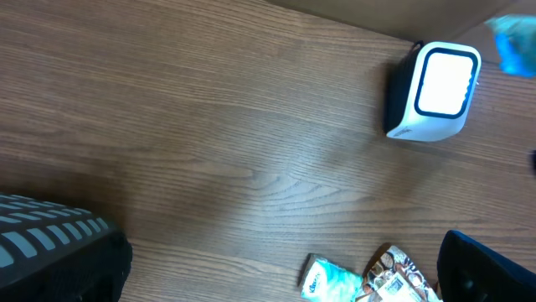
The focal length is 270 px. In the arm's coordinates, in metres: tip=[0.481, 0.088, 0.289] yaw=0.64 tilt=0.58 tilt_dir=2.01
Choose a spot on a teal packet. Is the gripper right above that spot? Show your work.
Teal packet: pixel (330, 284)
Going straight down, the gripper lands at: (241, 197)
Error right in the image ≈ 0.120 m
Error up in the image ≈ -0.112 m
Image right, in the arm's axes = (cos(yaw), sin(yaw)) = (cos(0.64), sin(0.64)) = (0.802, 0.597)
Image up, in the arm's axes = (-sin(yaw), cos(yaw)) = (-0.597, 0.802)
Move = error right × image right + error up × image up = 0.120 × (0.802, 0.597) + (-0.112) × (-0.597, 0.802) = (0.163, -0.018) m
Goal = tip + move = (0.481, 0.088) + (0.163, -0.018) = (0.644, 0.070) m
Distance to move = √(0.163² + (-0.018)²) = 0.164 m
Lined up (within 0.02 m)? 0.164 ≥ 0.02, so no
